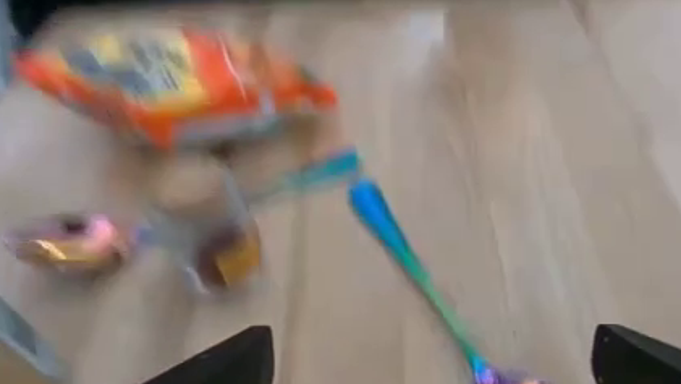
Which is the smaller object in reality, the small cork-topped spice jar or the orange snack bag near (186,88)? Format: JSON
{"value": "small cork-topped spice jar"}
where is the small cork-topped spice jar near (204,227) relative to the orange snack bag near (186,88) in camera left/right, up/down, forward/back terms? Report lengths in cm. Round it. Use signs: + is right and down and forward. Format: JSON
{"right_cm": 3, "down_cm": 7, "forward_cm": -5}
